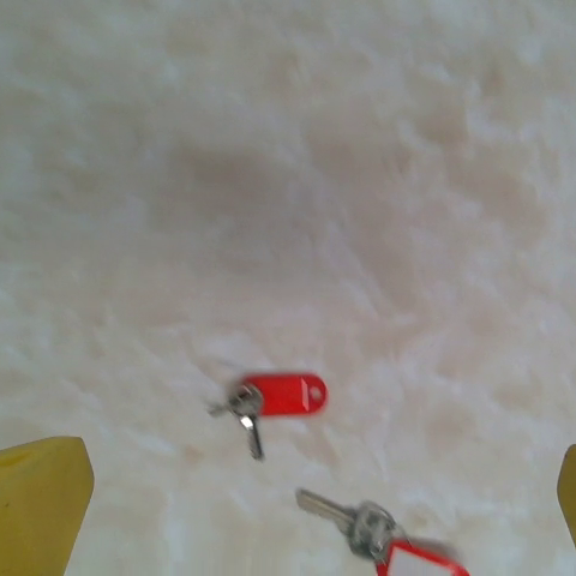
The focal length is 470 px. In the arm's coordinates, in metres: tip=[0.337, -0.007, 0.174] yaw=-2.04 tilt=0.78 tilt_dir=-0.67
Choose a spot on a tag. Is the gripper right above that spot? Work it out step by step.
Tag: pixel (288, 394)
Where the gripper would land: (265, 448)
Gap right in the image ~ 0.011 m
Gap up in the image ~ 0.028 m
Image right, in the arm's axes = (cos(yaw), sin(yaw)) = (cos(-2.04), sin(-2.04)) = (-0.452, -0.892)
Image up, in the arm's axes = (-sin(yaw), cos(yaw)) = (0.892, -0.452)
Move = gap right * image right + gap up * image up = 0.011 * (-0.452, -0.892) + 0.028 * (0.892, -0.452) = (0.020, -0.022) m
New position = tip + move = (0.337, -0.007) + (0.020, -0.022) = (0.357, -0.029) m
Length of the move = sqrt(0.020**2 + (-0.022)**2) = 0.030 m
Lined up (within 0.02 m)? 0.030 >= 0.02, so no
